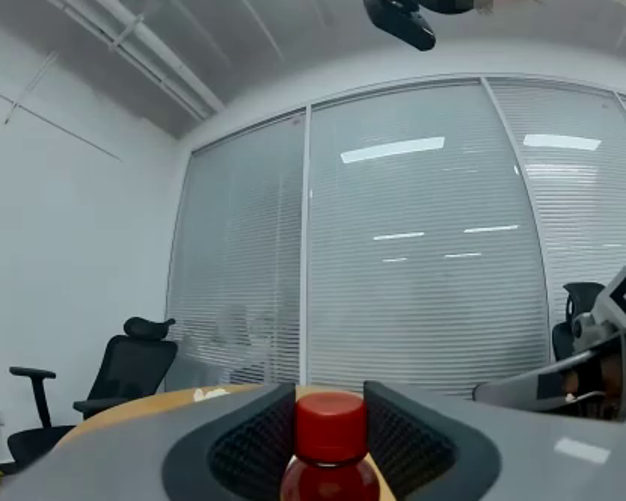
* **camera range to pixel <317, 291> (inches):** 42.2
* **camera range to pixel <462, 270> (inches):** 33.3
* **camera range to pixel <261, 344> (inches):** 43.9
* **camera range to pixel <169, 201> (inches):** 69.5
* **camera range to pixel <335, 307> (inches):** 40.1
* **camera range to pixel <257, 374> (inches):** 42.6
